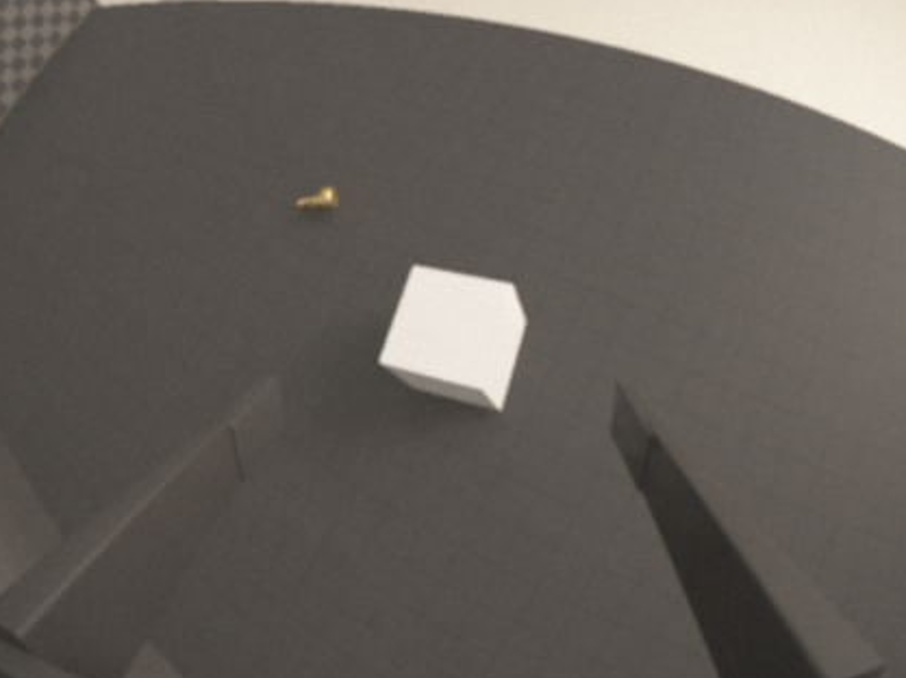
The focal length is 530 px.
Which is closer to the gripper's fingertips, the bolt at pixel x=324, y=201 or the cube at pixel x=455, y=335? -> the cube
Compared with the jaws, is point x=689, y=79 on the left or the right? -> right
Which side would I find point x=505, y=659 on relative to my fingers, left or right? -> right
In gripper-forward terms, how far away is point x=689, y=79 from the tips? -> 9.1 inches
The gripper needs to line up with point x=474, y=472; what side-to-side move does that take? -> 0.3 inches to the right
